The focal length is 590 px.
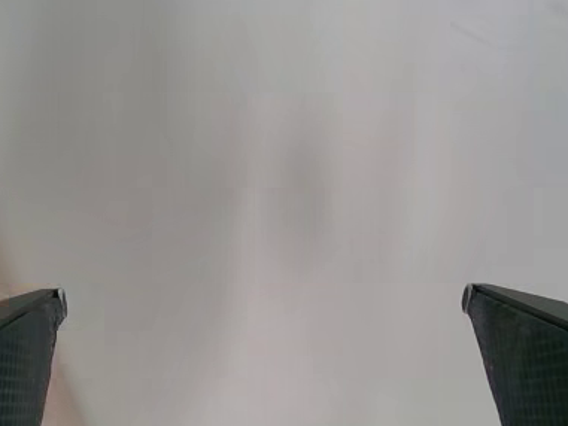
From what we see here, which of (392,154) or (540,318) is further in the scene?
(392,154)

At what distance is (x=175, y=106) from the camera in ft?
0.633

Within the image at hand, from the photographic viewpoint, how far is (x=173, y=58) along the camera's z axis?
0.657ft

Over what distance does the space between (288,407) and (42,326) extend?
8.6 centimetres

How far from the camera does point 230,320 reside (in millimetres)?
166

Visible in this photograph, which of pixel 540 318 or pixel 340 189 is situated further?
pixel 340 189

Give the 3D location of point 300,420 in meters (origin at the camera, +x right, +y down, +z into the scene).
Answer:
(0.004, 0.056, 0.156)

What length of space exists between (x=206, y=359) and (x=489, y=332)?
0.085 metres

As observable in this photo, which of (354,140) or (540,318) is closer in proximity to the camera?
(540,318)

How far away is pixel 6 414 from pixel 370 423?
0.109 m

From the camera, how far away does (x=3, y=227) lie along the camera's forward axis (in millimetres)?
158

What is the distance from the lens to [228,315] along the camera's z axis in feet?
0.546

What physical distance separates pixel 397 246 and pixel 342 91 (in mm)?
59

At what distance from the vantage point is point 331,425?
15.7 cm

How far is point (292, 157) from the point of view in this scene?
19.4 cm

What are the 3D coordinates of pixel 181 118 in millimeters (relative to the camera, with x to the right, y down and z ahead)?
(-34, -31, 192)

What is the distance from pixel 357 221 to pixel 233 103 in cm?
5.7

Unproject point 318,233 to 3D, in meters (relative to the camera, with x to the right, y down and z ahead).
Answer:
(0.010, 0.006, 0.184)

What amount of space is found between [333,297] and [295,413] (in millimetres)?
36

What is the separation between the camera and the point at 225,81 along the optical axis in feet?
0.660

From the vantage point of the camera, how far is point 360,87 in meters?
0.211
